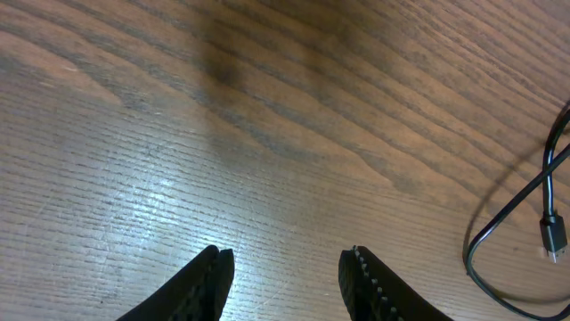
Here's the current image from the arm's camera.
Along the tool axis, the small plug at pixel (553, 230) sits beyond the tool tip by 10.7 cm.
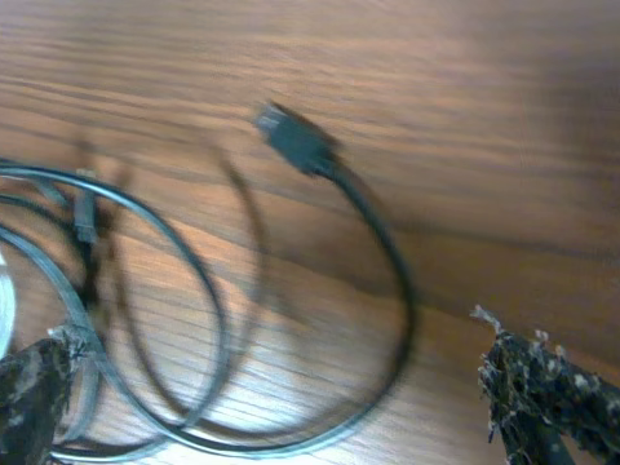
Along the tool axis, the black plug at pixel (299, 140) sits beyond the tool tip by 10.2 cm.
